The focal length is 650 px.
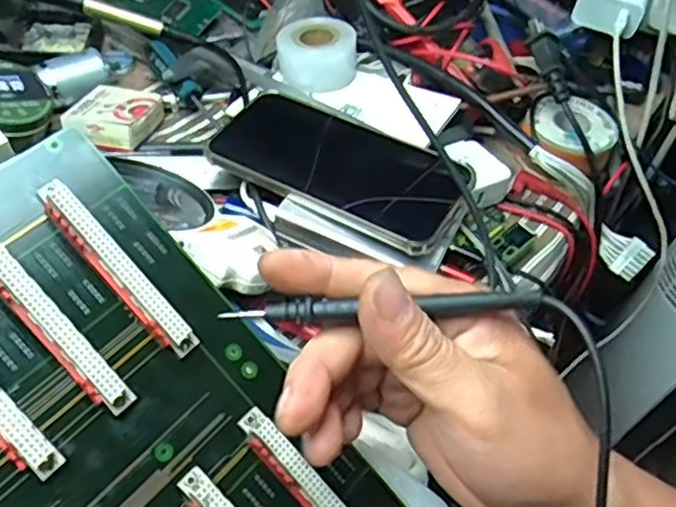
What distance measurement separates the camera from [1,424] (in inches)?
9.53

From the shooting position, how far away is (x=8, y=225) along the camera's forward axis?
0.268m

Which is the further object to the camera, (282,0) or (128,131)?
(282,0)

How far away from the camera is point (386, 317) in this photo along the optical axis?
21.9 cm

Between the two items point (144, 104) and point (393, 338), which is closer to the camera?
point (393, 338)

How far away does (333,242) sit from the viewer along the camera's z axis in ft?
1.301

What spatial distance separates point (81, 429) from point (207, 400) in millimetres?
53

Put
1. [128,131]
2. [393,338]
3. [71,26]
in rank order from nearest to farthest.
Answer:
[393,338] → [128,131] → [71,26]

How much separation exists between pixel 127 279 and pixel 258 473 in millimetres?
102

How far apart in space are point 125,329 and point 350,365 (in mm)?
102

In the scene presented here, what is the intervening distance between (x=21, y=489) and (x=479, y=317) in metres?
0.188

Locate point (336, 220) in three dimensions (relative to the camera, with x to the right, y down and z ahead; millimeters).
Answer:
(-1, -20, 391)

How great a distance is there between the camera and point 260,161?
40.3 cm

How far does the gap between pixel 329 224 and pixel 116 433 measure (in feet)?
0.587

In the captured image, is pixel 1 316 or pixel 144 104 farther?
pixel 144 104

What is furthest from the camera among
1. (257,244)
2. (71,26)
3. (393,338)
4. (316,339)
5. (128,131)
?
(71,26)

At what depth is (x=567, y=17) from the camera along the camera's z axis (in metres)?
0.529

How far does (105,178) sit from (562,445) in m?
0.219

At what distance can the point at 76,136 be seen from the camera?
290mm

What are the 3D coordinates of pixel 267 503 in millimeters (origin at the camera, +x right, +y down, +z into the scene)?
(-31, 109, 284)

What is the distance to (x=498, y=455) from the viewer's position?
0.227 metres

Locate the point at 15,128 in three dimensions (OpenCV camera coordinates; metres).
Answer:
(-0.224, -0.087, 0.446)

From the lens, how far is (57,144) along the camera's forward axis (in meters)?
0.287
